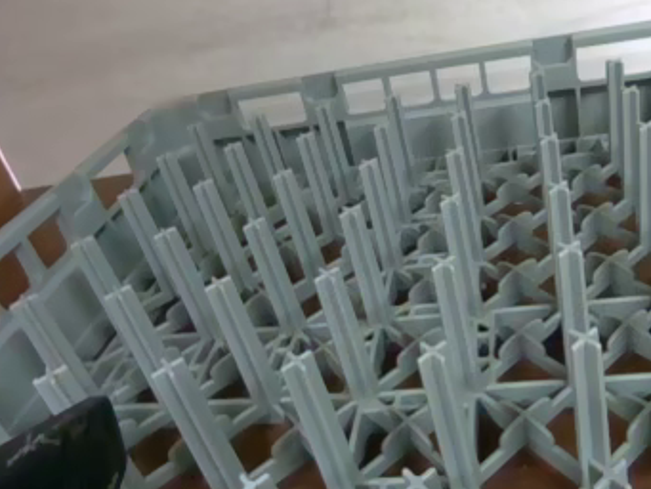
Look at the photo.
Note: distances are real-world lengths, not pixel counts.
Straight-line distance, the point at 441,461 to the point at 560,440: 5.4cm.
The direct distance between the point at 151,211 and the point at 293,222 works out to 13.5cm.
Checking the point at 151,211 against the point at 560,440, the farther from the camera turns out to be the point at 151,211.
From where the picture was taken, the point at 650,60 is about 45.3cm away.
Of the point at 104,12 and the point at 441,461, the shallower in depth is the point at 441,461.
